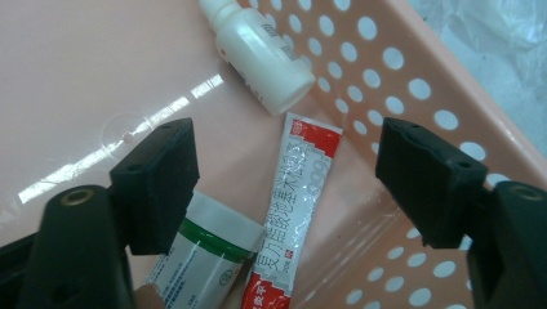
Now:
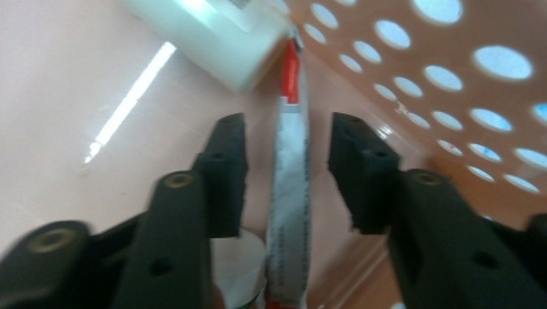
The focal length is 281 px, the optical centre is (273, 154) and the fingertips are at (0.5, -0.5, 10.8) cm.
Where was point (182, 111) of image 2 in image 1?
[224, 119]
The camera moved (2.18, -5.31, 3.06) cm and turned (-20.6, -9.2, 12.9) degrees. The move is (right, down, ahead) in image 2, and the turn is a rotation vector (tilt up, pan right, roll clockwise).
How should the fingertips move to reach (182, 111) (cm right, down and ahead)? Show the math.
In image 1: (224, 119)
Lens distortion: small
With the camera's turn undone = (224, 119) rotated by (20.6, 9.2, -12.9) degrees = (248, 17)
Disparity in y = 17 − 111 = -94 px
Pixels from centre = 17 − 154 = -137 px
Depth = (focal length × move down − pixels from centre × move ahead) / disparity = (281 × (-5.31) − (-137) × 3.06) / (-94) = (-1492.11 − (-419.22)) / (-94) = -1072.89 / (-94) = 11.4 cm
Right of the camera = (x − centre x) × depth / focal length = (182 − 273) × 11.4 / 281 = -3.7 cm
Down from the camera = (y − centre y) × depth / focal length = (111 − 154) × 11.4 / 281 = -1.7 cm
Offset = (right, down, depth) − fingertips = (-3.7, -1.7, 11.4) − (0.5, -0.5, 10.8) = (-4.2, -1.2, 0.6) cm
Is that point where the fingertips would close? maybe
